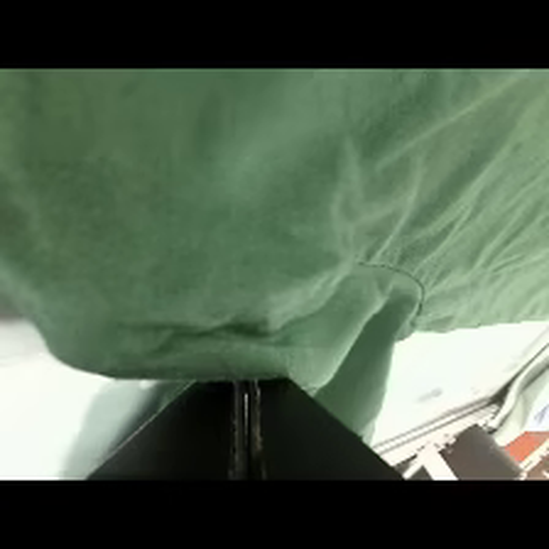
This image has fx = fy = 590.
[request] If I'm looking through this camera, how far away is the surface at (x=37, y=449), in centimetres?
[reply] 17.2
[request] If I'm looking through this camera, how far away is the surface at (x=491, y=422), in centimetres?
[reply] 75.8
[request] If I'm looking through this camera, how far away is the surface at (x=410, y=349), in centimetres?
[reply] 34.1
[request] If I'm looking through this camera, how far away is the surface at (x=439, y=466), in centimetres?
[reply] 59.0
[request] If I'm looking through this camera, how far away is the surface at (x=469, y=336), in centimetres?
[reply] 41.0
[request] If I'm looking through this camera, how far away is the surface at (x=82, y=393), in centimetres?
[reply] 16.5
